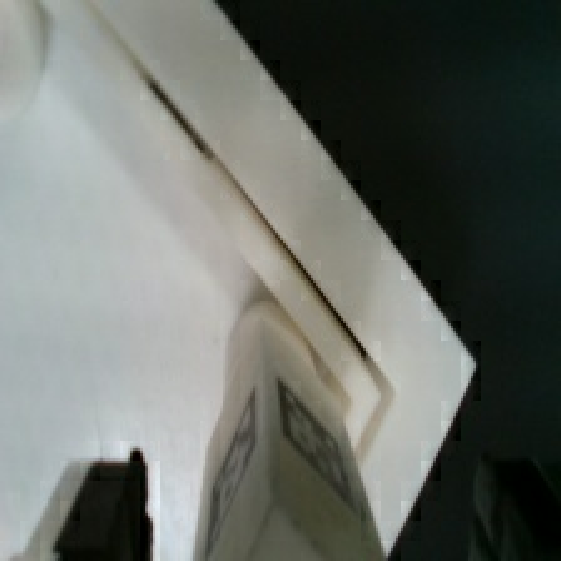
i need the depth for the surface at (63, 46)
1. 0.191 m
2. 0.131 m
2
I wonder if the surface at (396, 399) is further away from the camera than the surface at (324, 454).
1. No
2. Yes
2
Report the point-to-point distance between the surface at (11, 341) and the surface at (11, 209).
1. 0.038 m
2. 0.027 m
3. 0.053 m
2
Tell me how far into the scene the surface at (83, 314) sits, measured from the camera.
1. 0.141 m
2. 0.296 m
1
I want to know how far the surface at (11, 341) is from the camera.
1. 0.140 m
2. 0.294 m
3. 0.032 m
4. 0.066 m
1
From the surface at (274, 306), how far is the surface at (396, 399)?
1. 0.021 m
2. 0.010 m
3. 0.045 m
3
